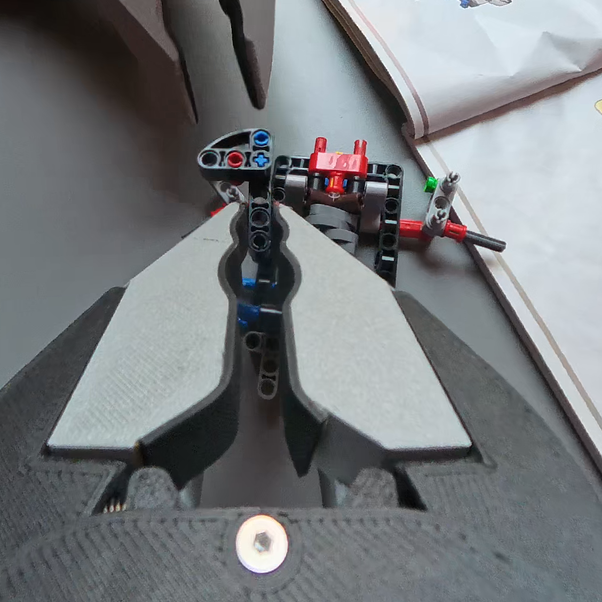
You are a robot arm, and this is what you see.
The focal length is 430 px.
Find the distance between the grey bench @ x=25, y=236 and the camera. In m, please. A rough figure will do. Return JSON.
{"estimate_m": 0.19}
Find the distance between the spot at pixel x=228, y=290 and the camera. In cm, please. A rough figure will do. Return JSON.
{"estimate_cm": 9}
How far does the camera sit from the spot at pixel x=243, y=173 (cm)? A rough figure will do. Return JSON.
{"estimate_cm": 13}
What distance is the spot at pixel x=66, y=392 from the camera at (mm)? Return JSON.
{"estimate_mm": 70}
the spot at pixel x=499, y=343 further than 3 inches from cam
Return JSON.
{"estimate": true}
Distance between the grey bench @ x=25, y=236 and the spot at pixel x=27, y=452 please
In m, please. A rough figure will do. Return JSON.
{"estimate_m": 0.17}
